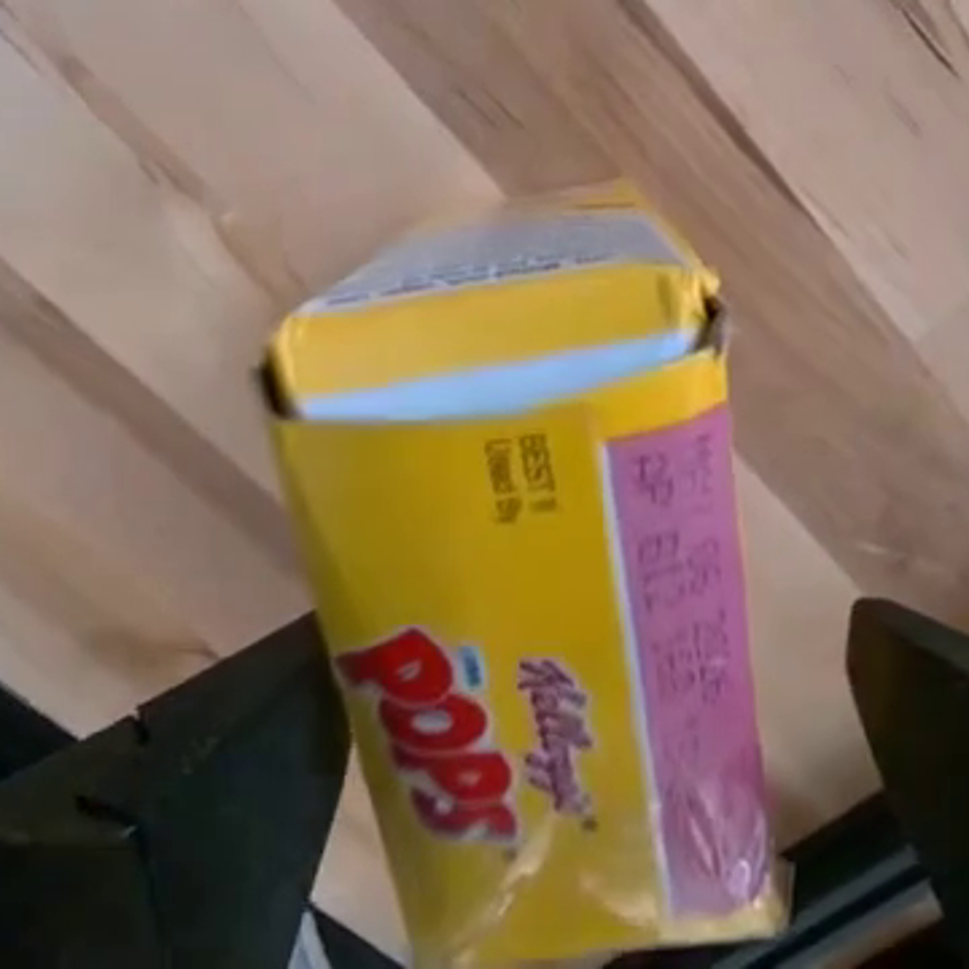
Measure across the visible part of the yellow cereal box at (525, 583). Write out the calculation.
Physical size ≈ 3.8 cm
Endpoints: (318, 613), (739, 553)
Size in the image = √((739 - 318)² + (613 - 553)²) = 425 px
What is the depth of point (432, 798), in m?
0.09
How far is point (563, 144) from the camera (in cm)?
17.8
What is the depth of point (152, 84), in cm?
17.4
